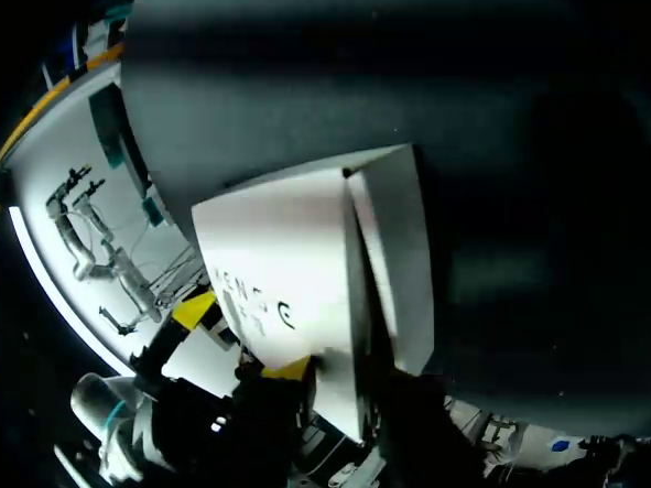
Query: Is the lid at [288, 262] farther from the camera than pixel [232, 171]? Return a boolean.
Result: false
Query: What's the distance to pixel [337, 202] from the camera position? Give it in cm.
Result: 6.6 centimeters
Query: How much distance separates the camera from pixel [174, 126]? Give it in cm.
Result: 21.8 centimeters
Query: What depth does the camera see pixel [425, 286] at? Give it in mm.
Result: 99 millimeters
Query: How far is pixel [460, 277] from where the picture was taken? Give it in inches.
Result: 3.9 inches
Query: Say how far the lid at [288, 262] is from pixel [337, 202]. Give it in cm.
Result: 4.0 centimeters
